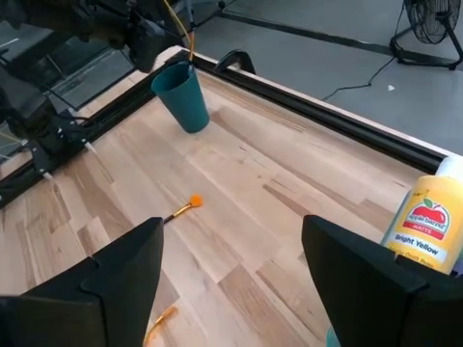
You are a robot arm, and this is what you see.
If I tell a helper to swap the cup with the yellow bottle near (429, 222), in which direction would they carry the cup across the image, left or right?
right

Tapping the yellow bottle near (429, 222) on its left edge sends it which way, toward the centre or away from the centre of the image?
away from the centre

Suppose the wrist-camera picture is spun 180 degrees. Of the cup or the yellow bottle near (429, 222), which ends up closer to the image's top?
the yellow bottle

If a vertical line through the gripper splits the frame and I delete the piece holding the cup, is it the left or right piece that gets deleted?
left

